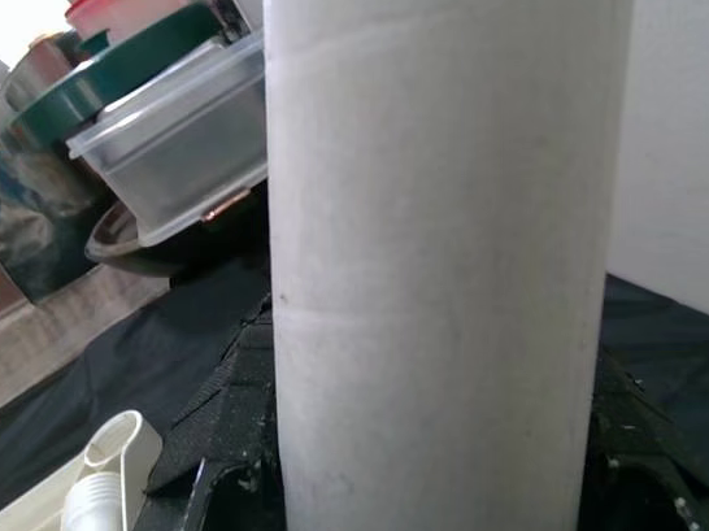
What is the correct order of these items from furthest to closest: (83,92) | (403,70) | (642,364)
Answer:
(83,92) → (642,364) → (403,70)

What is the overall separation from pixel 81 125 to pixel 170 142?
0.139m

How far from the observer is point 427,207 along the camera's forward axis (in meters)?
0.054

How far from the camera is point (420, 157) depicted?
0.053m

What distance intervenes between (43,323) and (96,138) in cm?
49.9

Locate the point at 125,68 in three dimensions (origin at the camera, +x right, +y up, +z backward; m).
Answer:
(-0.282, 0.243, -0.636)

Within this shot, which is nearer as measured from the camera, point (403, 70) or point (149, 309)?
point (403, 70)

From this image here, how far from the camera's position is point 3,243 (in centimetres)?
90.3

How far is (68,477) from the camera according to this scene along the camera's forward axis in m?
0.424

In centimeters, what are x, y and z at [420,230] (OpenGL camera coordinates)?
(0.7, 0.4, -5.4)

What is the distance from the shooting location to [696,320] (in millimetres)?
329

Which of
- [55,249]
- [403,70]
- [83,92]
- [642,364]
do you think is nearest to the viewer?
[403,70]

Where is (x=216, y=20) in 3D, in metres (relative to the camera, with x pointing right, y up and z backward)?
(-0.184, 0.328, -0.689)

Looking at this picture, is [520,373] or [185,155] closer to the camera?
[520,373]

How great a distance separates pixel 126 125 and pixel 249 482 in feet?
2.055

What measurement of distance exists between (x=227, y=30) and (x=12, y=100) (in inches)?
18.56

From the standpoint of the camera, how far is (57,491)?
1.375 ft

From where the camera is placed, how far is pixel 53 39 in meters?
0.940

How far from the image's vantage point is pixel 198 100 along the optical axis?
62.1 centimetres

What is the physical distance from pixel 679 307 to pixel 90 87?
0.659 metres

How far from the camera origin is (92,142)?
1.968 ft

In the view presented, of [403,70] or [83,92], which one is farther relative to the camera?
[83,92]

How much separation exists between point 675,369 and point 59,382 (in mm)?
657
